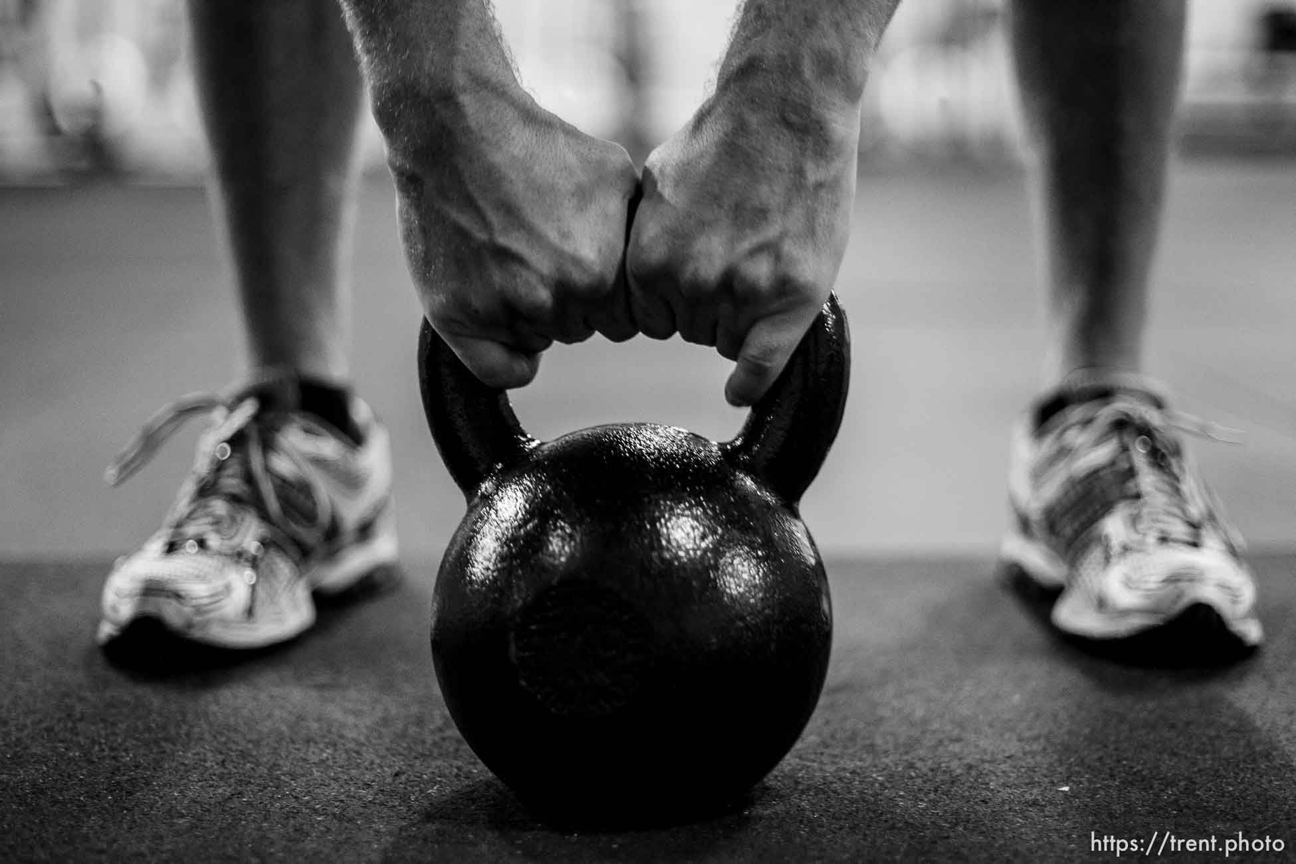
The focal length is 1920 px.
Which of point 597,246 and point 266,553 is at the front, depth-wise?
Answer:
point 597,246
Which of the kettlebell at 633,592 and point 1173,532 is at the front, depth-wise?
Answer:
the kettlebell at 633,592
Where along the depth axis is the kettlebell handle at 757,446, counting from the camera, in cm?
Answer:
around 94.9 centimetres
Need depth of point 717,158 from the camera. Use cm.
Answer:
around 89.0 centimetres
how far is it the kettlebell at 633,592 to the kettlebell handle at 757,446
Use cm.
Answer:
around 11.0 centimetres
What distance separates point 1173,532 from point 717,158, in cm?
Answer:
around 45.3 centimetres
